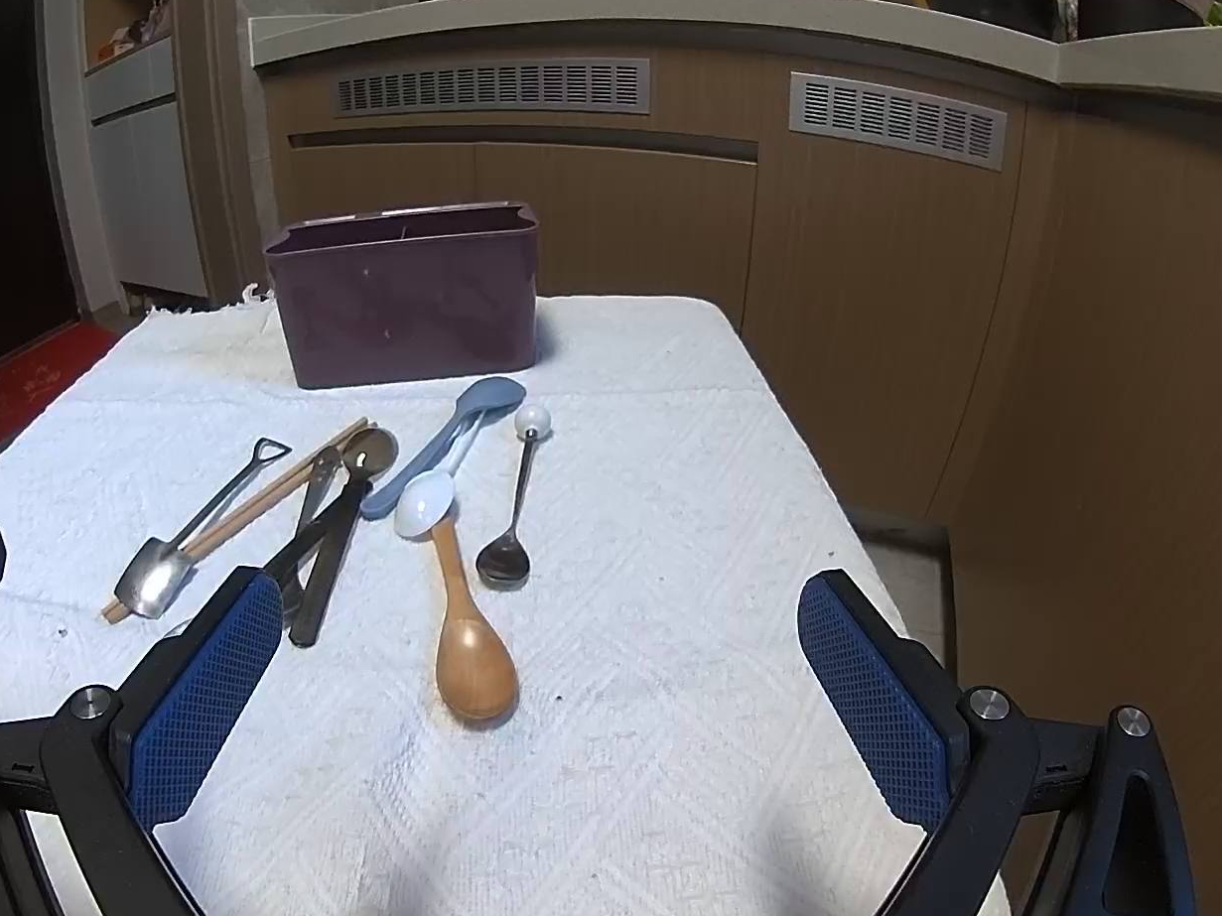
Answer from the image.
If the photo were cut vertically halfway between the shovel-shaped metal spoon at [152, 579] and the wooden spoon at [477, 682], would the shovel-shaped metal spoon at [152, 579] be on the left or right piece?
[A] left
[B] right
Answer: A
If sunlight bounced off a mirror at the wooden spoon at [477, 682] and landed on the shovel-shaped metal spoon at [152, 579], which way in the frame would the reflected light travel, right or left?
[A] left
[B] right
Answer: A
